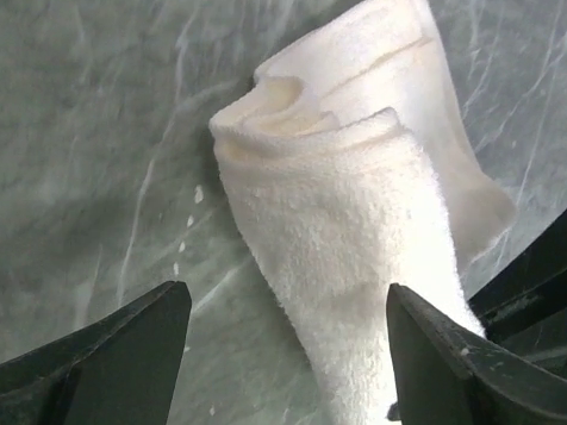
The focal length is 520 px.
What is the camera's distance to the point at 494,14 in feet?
1.07

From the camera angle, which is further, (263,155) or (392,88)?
(392,88)

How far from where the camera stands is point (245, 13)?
0.682 feet

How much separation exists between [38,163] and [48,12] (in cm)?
4.7

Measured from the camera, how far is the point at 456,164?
28.6 centimetres

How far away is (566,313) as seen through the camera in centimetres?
17.6

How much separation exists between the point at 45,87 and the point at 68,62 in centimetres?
1.1

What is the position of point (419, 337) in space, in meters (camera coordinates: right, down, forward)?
(0.029, 0.026, 0.105)

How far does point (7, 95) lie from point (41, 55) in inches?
0.64

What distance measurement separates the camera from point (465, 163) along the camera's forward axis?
29.1 cm

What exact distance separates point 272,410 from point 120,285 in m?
0.11

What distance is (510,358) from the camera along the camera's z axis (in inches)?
3.46

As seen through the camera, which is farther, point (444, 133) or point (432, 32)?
point (444, 133)

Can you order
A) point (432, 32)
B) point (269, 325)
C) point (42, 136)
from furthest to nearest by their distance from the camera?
point (432, 32)
point (269, 325)
point (42, 136)

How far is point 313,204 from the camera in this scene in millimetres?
173

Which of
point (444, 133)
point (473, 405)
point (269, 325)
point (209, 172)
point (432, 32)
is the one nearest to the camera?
point (473, 405)

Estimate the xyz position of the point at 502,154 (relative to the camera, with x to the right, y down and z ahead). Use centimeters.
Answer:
(15.6, -4.2, 36.1)

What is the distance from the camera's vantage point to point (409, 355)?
0.381 ft

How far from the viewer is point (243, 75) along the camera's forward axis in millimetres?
211

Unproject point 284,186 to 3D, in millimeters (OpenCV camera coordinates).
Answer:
(0, -9, 172)

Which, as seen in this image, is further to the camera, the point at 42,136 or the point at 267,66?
the point at 267,66

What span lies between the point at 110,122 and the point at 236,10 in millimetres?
68

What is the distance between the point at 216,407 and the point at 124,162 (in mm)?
117
